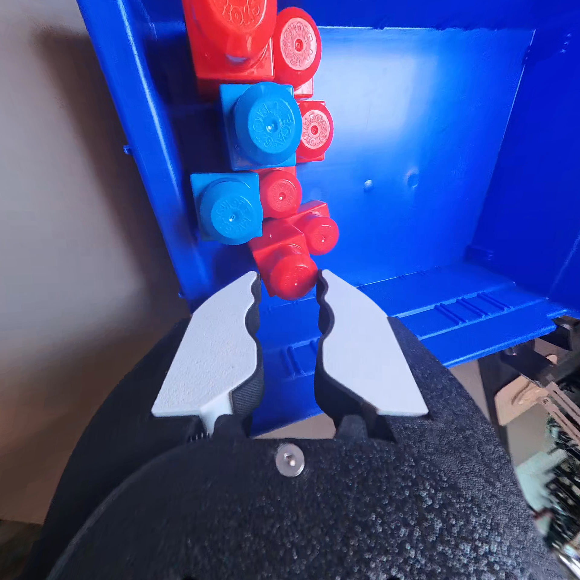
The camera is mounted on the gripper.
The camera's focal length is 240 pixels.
Q: From where this photo was taken, how far away is pixel (17, 523)? Measure in cm. Just the number.
A: 27.2
Q: I'd like to know the distance between pixel (451, 150) and pixel (335, 378). Measure in cm. Just the number.
A: 22.8
Q: What's the distance between pixel (279, 276) and pixel (379, 51)? Measure in cm. Just the number.
A: 16.1
